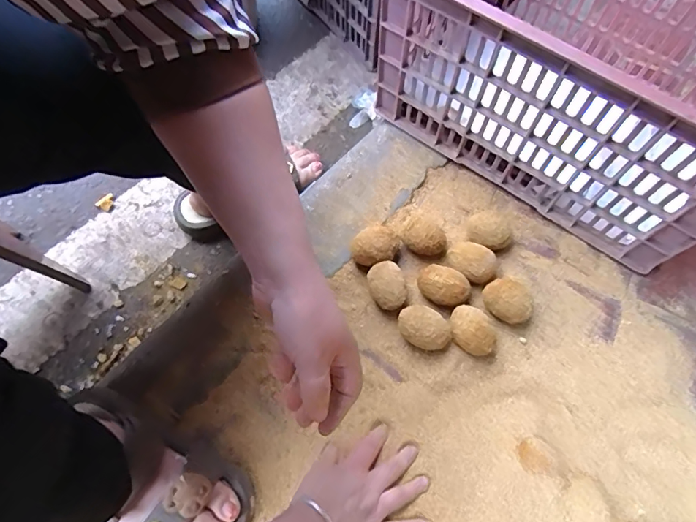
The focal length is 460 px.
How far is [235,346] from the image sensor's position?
584mm

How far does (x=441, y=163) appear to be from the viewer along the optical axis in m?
0.676

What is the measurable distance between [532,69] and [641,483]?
0.466 m

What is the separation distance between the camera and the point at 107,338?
697 mm

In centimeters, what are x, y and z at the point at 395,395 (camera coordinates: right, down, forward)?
(5.7, 16.3, 55.9)

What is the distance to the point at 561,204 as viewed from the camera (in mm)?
619

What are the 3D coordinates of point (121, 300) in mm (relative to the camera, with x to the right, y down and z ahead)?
(-353, 62, 720)

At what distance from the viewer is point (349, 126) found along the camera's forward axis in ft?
2.731

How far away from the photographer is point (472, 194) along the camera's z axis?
662 mm

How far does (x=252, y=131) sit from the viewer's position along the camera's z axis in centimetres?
30.2

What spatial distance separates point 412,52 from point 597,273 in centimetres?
37.4

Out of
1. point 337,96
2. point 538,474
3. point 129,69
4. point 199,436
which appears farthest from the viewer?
point 337,96

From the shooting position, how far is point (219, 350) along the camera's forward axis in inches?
22.91

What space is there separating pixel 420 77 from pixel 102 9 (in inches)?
16.76

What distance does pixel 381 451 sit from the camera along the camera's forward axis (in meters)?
0.522

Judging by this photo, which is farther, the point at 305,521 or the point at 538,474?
the point at 538,474

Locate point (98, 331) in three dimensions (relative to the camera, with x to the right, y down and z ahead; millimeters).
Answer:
(-379, 107, 700)

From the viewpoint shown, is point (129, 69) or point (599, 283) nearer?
point (129, 69)

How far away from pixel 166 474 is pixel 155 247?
38.9cm

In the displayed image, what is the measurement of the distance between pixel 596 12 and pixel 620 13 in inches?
1.31

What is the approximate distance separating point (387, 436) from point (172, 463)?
9.34 inches

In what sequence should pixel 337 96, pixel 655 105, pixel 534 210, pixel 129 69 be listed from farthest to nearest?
pixel 337 96
pixel 534 210
pixel 655 105
pixel 129 69

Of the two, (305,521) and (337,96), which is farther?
(337,96)
